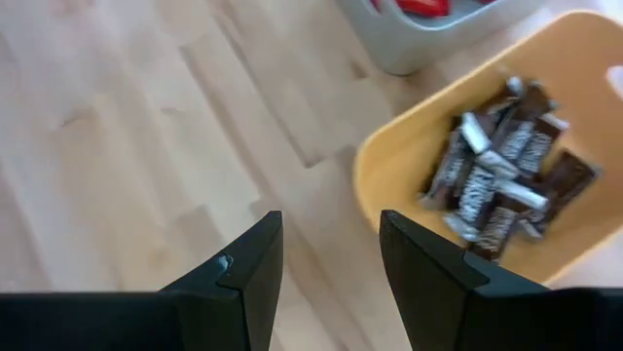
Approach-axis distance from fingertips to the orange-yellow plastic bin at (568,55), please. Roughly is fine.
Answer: 15 cm.
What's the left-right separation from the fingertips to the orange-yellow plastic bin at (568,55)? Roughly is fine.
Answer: Right 17 cm.
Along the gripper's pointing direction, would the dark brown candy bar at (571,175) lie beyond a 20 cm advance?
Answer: No.
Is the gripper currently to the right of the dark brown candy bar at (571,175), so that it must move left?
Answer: No.
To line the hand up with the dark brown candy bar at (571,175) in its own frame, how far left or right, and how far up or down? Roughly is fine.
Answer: Right 20 cm, then down 3 cm.
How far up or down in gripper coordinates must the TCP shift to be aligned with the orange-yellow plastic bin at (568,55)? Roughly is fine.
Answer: Up 6 cm.
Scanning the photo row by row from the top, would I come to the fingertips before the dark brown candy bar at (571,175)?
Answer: No.
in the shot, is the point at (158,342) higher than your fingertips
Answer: No.
